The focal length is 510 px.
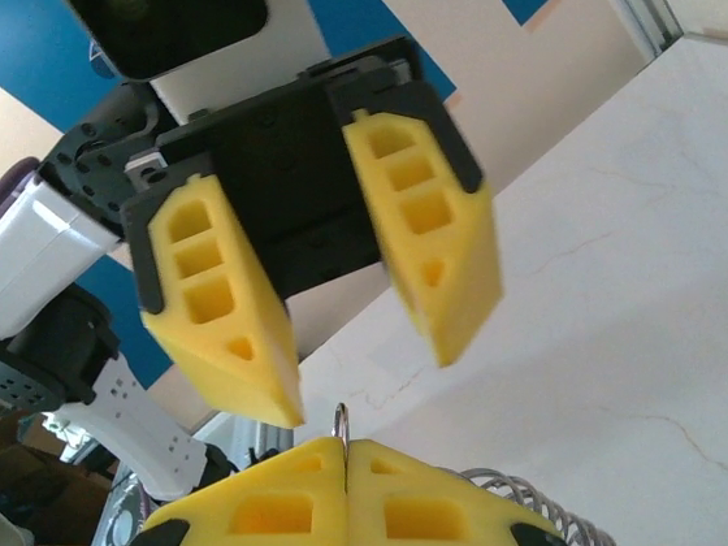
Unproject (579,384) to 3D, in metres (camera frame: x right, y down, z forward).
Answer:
(0.187, 0.097, 0.449)

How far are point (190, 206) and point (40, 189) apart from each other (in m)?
0.189

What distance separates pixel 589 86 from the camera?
72.5cm

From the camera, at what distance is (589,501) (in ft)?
1.255

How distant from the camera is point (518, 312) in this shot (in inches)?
21.74

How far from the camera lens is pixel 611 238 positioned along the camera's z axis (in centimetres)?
52.2

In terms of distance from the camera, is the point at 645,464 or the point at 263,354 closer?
the point at 263,354

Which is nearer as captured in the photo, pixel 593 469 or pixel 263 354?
pixel 263 354

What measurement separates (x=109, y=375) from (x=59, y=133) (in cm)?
40.4

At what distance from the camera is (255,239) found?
0.166 meters

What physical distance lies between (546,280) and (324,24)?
1.365ft

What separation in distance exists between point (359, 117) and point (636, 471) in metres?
0.362

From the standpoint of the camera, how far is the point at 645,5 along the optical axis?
2.160 ft

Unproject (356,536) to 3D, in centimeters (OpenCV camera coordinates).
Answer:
(-0.1, 3.2, 6.1)

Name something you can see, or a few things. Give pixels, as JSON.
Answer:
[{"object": "thin wire ring", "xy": [342, 421]}, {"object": "metal coil", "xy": [541, 502]}]

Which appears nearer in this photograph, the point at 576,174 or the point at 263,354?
the point at 263,354

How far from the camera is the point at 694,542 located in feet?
1.061

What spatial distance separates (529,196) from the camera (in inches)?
26.03
